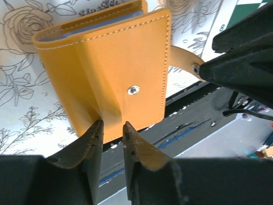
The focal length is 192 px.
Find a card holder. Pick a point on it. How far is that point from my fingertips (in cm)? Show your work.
Where the fingertips would meet: at (112, 124), depth ≈ 14.9 cm
Card holder: at (103, 62), depth ≈ 10.8 cm
Forward = object depth − fingertip depth = 10.8 − 14.9 = -4.1 cm
Right of the fingertips ≈ -0.4 cm
Down from the fingertips ≈ -4.0 cm
Total distance = √(forward² + right² + down²) = √((-4.1)² + (-0.4)² + (-4.0)²) = 5.7 cm
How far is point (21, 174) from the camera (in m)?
0.032
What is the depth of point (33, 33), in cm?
10.7
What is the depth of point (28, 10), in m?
0.099
